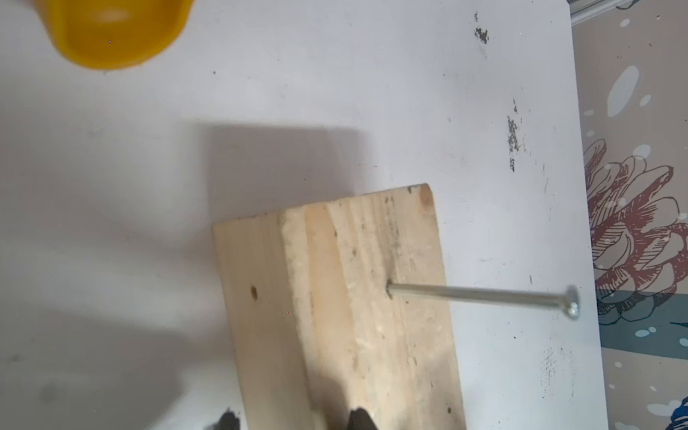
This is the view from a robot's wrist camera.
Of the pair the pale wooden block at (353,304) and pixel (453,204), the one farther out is pixel (453,204).
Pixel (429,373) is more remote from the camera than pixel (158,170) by 3 cm.
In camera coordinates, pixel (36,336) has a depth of 7 cm.
